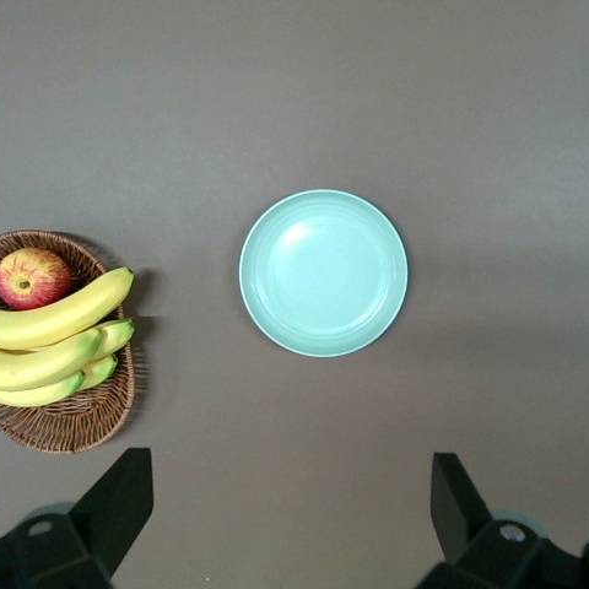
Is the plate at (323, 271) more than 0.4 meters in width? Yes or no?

no

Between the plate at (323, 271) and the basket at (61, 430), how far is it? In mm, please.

395 millimeters

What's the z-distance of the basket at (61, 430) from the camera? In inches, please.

24.0 inches

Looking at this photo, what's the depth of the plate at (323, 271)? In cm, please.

58.1 centimeters

